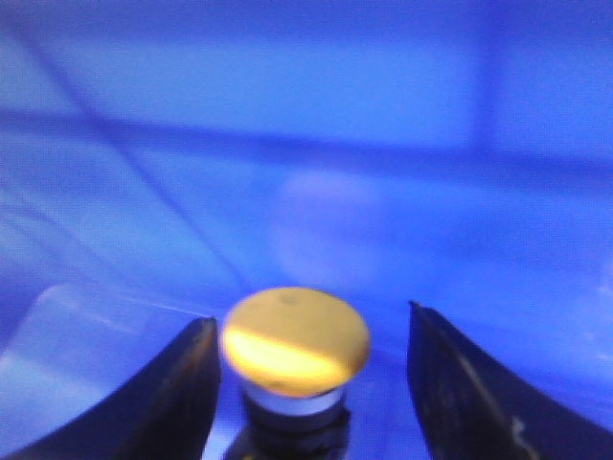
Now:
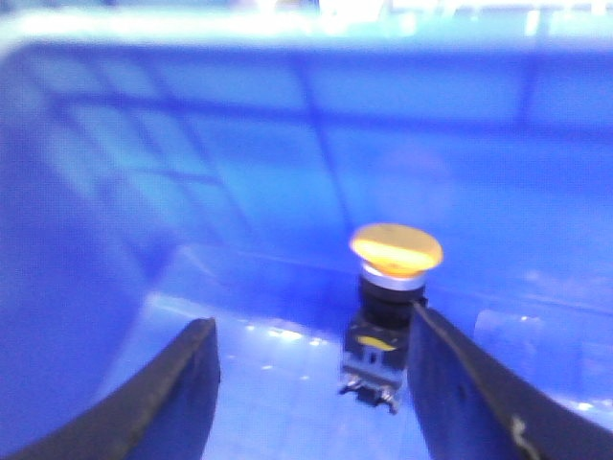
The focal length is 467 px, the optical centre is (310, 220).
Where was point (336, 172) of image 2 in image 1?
[192, 214]
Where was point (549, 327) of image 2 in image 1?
hidden
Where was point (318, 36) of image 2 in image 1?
out of view
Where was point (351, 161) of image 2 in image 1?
[207, 200]
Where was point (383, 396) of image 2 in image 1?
out of view
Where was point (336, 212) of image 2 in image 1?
[218, 266]
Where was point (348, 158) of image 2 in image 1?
[201, 196]
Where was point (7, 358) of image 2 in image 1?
out of view
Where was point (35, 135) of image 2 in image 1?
out of view
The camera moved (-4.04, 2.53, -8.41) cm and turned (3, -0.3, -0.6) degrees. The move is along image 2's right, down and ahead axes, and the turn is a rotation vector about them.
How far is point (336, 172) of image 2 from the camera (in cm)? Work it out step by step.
In image 1: (192, 214)
Lens distortion: small
Without the rotation = (192, 214) rotated by (-3, 0.3, 0.6) degrees = (194, 237)
Parallax in x = 194 − 336 = -142 px
Pixels from centre = 194 − 310 = -116 px
Depth = (focal length × move right − pixels from centre × move ahead) ÷ parallax = (467 × (-4.04) − (-116) × (-8.41)) ÷ (-142) = (-1886.68 − 975.56) ÷ (-142) = -2862.24 ÷ (-142) = 20.2 cm
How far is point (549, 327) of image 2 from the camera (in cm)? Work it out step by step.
In image 1: hidden, so can't triangulate
Estimated depth ≈ 23.6 cm
